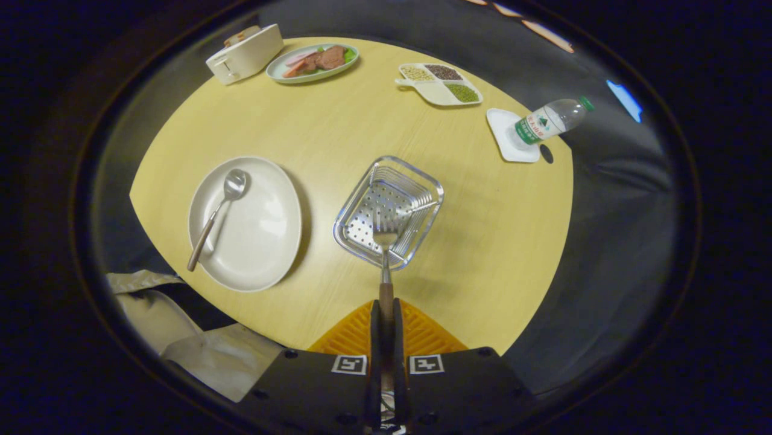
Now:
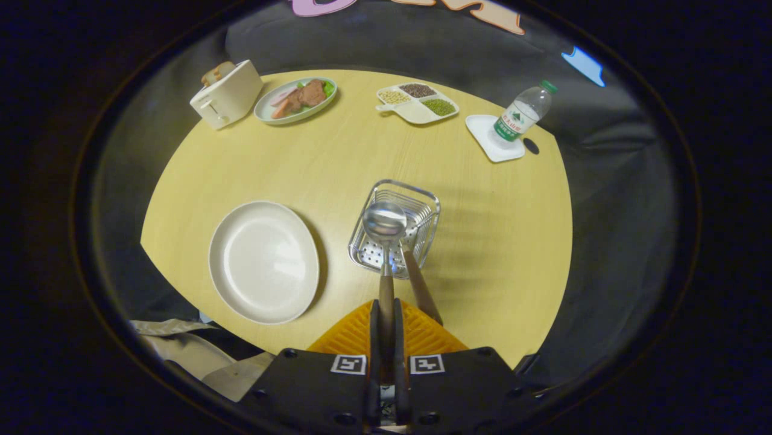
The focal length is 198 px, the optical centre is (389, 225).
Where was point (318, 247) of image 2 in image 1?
[303, 211]
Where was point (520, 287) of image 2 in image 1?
[500, 290]
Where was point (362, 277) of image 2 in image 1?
[344, 253]
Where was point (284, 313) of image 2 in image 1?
[259, 280]
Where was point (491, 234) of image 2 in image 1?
[485, 230]
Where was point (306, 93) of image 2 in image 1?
[324, 56]
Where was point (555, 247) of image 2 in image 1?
[543, 257]
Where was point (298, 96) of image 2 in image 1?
[315, 59]
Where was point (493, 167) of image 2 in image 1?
[503, 165]
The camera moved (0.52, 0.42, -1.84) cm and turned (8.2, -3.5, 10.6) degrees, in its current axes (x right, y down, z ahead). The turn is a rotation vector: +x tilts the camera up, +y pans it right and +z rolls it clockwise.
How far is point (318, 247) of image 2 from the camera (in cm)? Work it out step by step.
Same point in image 1: (303, 211)
Lens distortion: small
Without the rotation = (303, 211) rotated by (-8.2, 3.5, -10.6) degrees = (318, 254)
Shift in y = 254 - 247 = 7 px, too small to triangulate
Depth by eye: about 28.1 cm
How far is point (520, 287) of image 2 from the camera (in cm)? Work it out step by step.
Same point in image 1: (500, 290)
Lens distortion: too large to triangulate
Depth by eye: about 28.2 cm
